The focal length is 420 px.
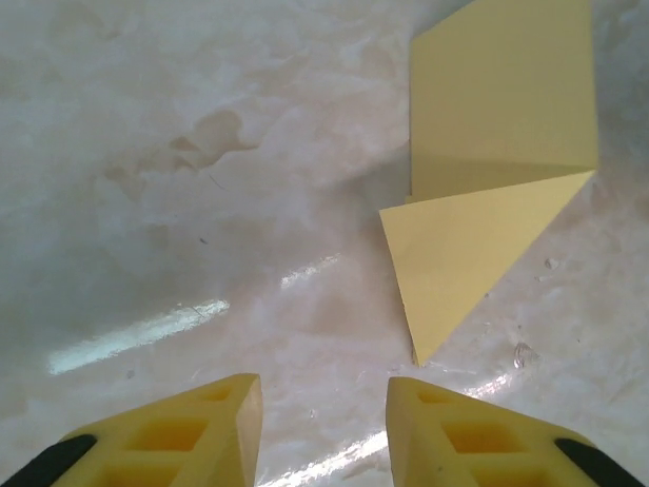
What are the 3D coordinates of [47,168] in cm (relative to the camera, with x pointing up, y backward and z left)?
(3.8, -20.8, 14.1)

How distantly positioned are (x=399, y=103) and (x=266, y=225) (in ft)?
0.351

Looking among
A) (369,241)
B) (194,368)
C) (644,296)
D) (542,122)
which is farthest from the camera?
(644,296)

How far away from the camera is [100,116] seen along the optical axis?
0.705 feet

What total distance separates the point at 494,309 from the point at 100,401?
0.712ft

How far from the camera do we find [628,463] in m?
0.246

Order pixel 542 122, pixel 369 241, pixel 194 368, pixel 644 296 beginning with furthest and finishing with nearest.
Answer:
pixel 644 296
pixel 369 241
pixel 194 368
pixel 542 122

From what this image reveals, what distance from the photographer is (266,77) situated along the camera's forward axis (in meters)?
0.232

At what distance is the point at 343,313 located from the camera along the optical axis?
0.743 feet

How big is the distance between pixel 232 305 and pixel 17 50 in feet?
0.565

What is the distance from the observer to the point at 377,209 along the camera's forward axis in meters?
0.236

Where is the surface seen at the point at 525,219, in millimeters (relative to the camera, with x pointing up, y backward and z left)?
(10, -175, -85)

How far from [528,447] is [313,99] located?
211 mm

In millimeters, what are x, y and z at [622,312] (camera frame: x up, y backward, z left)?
(-43, -257, -185)

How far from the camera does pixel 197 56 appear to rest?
227mm

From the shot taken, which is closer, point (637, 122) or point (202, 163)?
point (202, 163)

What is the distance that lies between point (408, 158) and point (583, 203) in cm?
11.8

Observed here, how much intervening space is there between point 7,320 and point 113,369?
0.055 metres

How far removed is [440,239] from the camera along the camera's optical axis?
0.640 feet

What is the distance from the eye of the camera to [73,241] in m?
0.206

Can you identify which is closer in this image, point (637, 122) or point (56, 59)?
point (56, 59)

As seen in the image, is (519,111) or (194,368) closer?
(519,111)

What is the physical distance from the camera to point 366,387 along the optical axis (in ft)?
0.736
